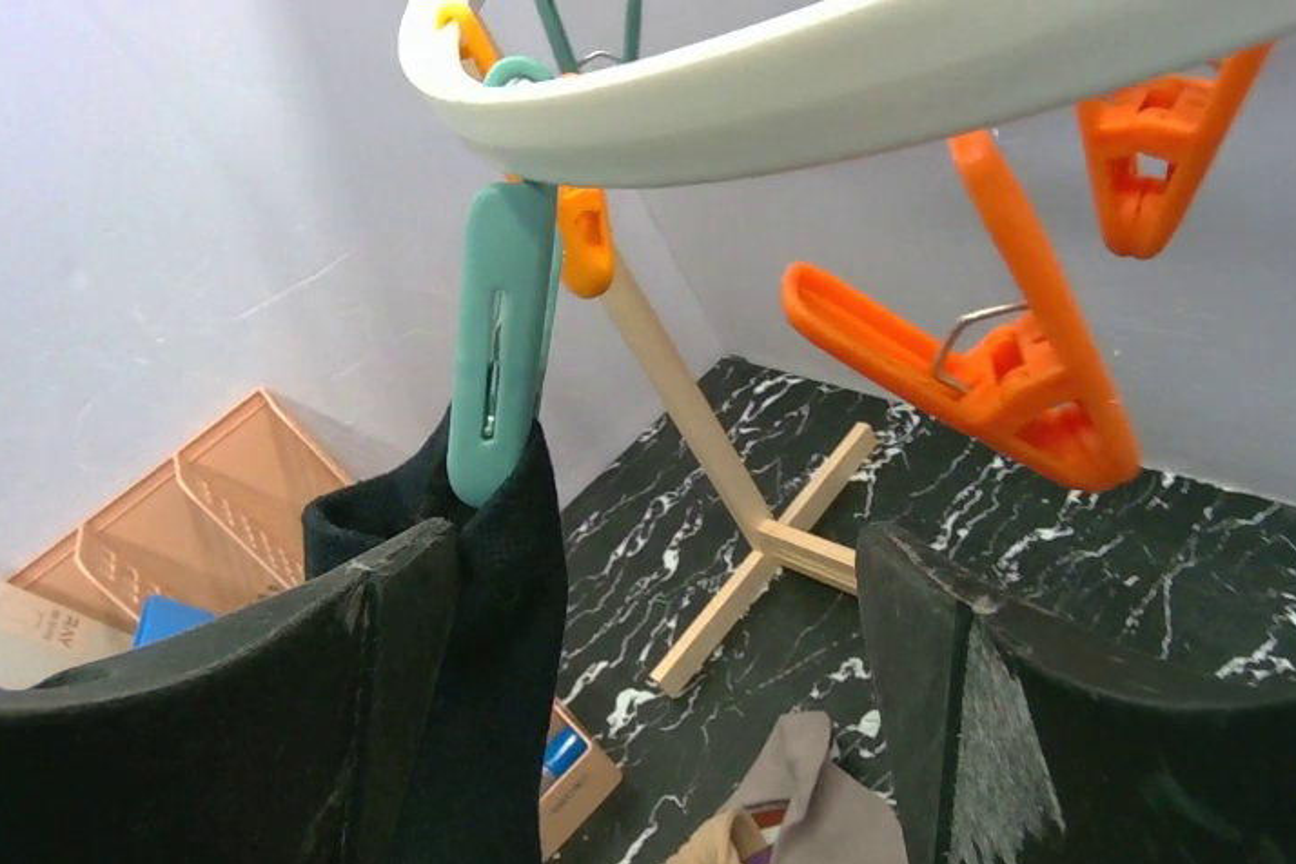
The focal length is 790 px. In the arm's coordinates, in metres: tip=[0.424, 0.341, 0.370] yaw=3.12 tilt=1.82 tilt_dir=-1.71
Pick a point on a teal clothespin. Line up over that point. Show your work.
Teal clothespin: pixel (503, 347)
Spot straight below the gripper: below the picture
Offset right in the picture: about -0.005 m
Offset up in the picture: about 0.007 m
Picture right, in the arm's axes = (cos(yaw), sin(yaw)) = (cos(3.12), sin(3.12)) = (-1.000, 0.022)
Picture up, in the arm's axes = (-sin(yaw), cos(yaw)) = (-0.022, -1.000)
Move = offset right * picture right + offset up * picture up = -0.005 * (-1.000, 0.022) + 0.007 * (-0.022, -1.000) = (0.005, -0.007) m
New position = tip + move = (0.424, 0.341) + (0.005, -0.007) = (0.429, 0.334) m
Length of the move = sqrt(0.005^2 + (-0.007)^2) = 0.009 m
Lined up before moving (within 0.02 m)? 0.009 < 0.02, so yes
